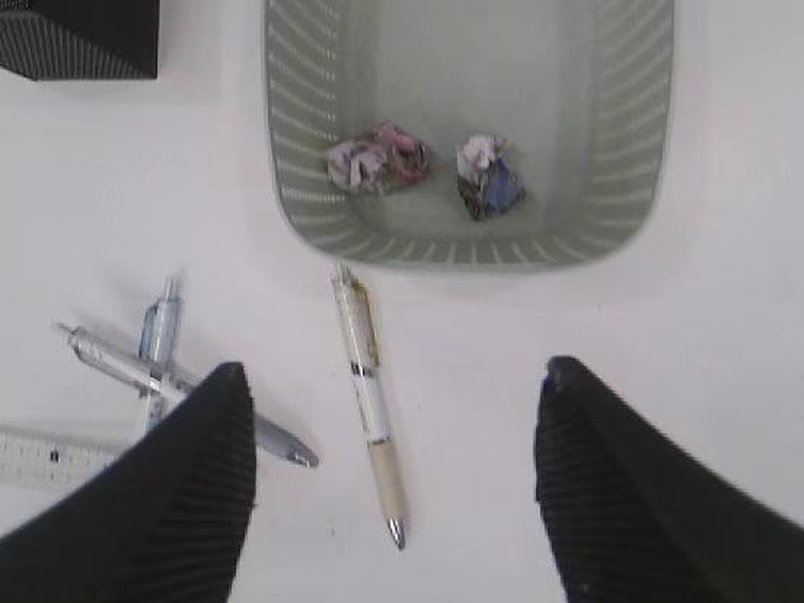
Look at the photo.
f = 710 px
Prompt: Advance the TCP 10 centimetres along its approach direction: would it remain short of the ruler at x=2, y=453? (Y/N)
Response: Y

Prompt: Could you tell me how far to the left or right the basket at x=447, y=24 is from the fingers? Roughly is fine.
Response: right by 3 centimetres

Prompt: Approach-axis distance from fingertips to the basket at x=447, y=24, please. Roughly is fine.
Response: around 28 centimetres

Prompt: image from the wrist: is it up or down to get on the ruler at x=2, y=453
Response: down

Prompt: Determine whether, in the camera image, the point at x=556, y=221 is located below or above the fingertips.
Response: above

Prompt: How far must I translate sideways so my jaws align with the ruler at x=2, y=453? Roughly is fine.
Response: left by 20 centimetres

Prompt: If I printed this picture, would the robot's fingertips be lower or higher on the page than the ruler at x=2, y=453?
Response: higher

